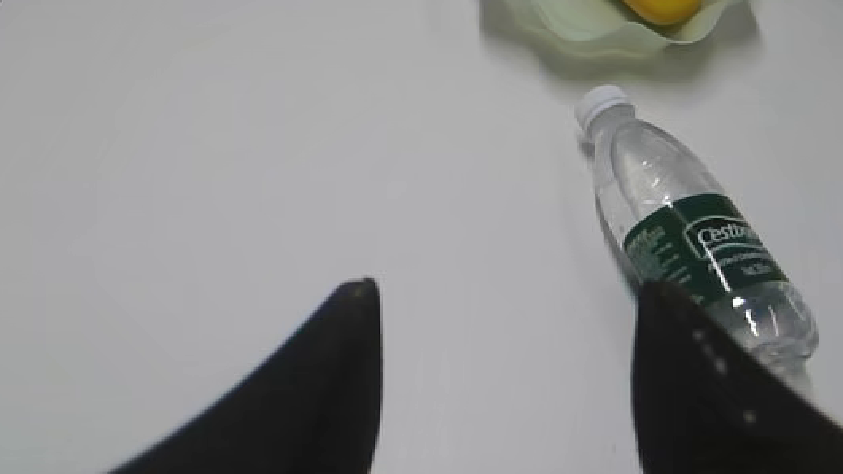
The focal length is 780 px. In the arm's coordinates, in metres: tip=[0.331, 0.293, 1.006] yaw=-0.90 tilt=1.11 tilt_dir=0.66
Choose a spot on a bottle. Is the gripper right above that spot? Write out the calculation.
Bottle: at (670, 215)
Going straight down, the gripper lands: below the picture
Offset right in the picture ≈ 0.091 m
Offset up in the picture ≈ 0.168 m
Picture right, in the arm's axes = (cos(yaw), sin(yaw)) = (cos(-0.90), sin(-0.90)) = (0.622, -0.783)
Picture up, in the arm's axes = (-sin(yaw), cos(yaw)) = (0.783, 0.622)
Move = offset right × picture right + offset up × picture up = 0.091 × (0.622, -0.783) + 0.168 × (0.783, 0.622) = (0.188, 0.033) m
Goal = tip + move = (0.331, 0.293) + (0.188, 0.033) = (0.519, 0.326) m
Distance to move = √(0.188² + 0.033²) = 0.191 m
Lined up (within 0.02 m)? 0.191 ≥ 0.02, so no
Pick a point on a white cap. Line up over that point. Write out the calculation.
White cap: at (606, 96)
Going straight down, the gripper lands: below the picture
Offset right in the picture ≈ 0.071 m
Offset up in the picture ≈ 0.259 m
Picture right, in the arm's axes = (cos(yaw), sin(yaw)) = (cos(-0.90), sin(-0.90)) = (0.622, -0.783)
Picture up, in the arm's axes = (-sin(yaw), cos(yaw)) = (0.783, 0.622)
Move = offset right × picture right + offset up × picture up = 0.071 × (0.622, -0.783) + 0.259 × (0.783, 0.622) = (0.247, 0.106) m
Goal = tip + move = (0.331, 0.293) + (0.247, 0.106) = (0.578, 0.399) m
Distance to move = √(0.247² + 0.106²) = 0.269 m
Lined up before the move (within 0.02 m)? 0.269 ≥ 0.02, so no
